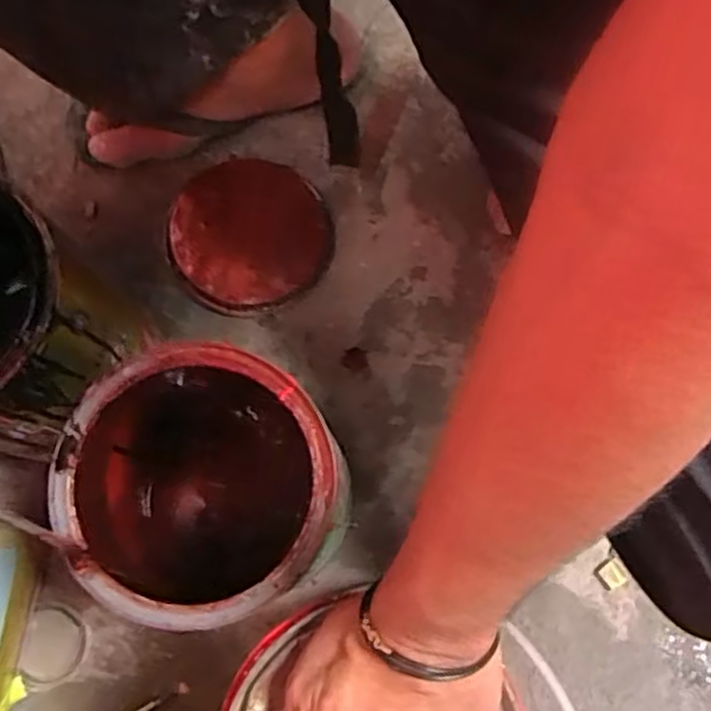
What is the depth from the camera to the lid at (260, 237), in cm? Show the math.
Edge pixels: (166, 237), (335, 237)
Real size across the view ≈ 15.3 cm
Size in the image = 335 - 166 = 169 px
Focal length ≈ 710 px
Depth = focal length · real size / size in the image = 710 · 15.3 / 169 = 64.3 cm
